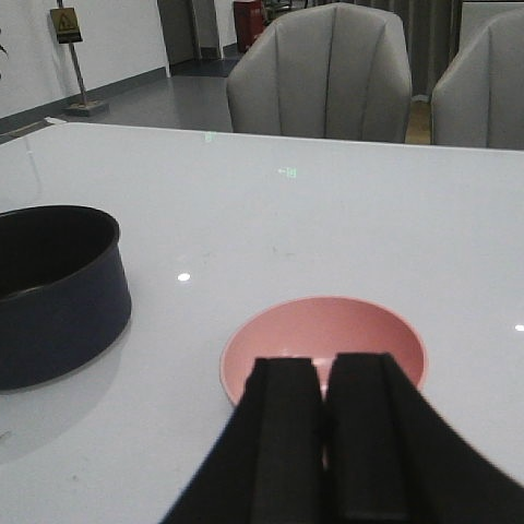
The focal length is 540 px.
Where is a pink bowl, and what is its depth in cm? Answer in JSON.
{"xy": [316, 328], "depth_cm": 41.1}
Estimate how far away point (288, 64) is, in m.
1.371
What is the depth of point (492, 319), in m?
0.469
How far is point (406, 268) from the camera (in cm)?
55.1
